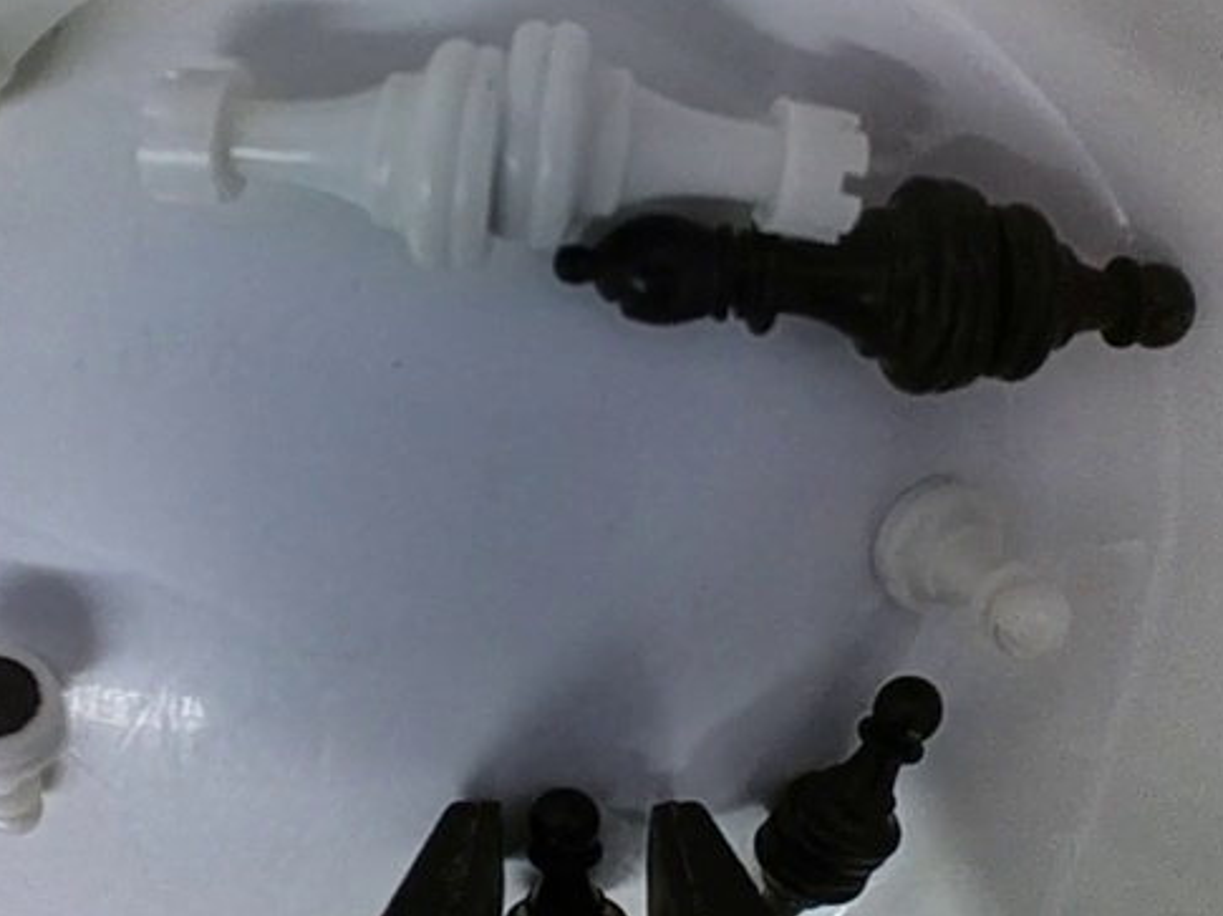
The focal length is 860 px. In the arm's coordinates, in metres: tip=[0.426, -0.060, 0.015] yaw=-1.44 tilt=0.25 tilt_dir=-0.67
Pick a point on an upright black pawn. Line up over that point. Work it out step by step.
Upright black pawn: at (566, 899)
Where the gripper would land: (578, 845)
Error right in the image ≈ -0.003 m
Error up in the image ≈ -0.004 m
Image right, in the arm's axes = (cos(yaw), sin(yaw)) = (cos(-1.44), sin(-1.44)) = (0.130, -0.991)
Image up, in the arm's axes = (-sin(yaw), cos(yaw)) = (0.991, 0.130)
Move = error right · image right + error up · image up = -0.003 · (0.130, -0.991) + (-0.004) · (0.991, 0.130) = (-0.004, 0.002) m
Target = tip + move = (0.426, -0.060) + (-0.004, 0.002) = (0.422, -0.058) m
Length of the move = √((-0.004)² + 0.002²) = 0.004 m
Lined up before the move (within 0.02 m)? 0.004 < 0.02, so yes
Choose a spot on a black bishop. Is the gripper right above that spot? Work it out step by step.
Black bishop: at (674, 271)
Where the gripper would land: (578, 845)
Error right in the image ≈ 0.007 m
Error up in the image ≈ 0.067 m
Image right, in the arm's axes = (cos(yaw), sin(yaw)) = (cos(-1.44), sin(-1.44)) = (0.130, -0.991)
Image up, in the arm's axes = (-sin(yaw), cos(yaw)) = (0.991, 0.130)
Move = error right · image right + error up · image up = 0.007 · (0.130, -0.991) + 0.067 · (0.991, 0.130) = (0.067, 0.002) m
Target = tip + move = (0.426, -0.060) + (0.067, 0.002) = (0.493, -0.058) m
Length of the move = √(0.067² + 0.002²) = 0.067 m
Lined up (within 0.02 m)? 0.067 ≥ 0.02, so no
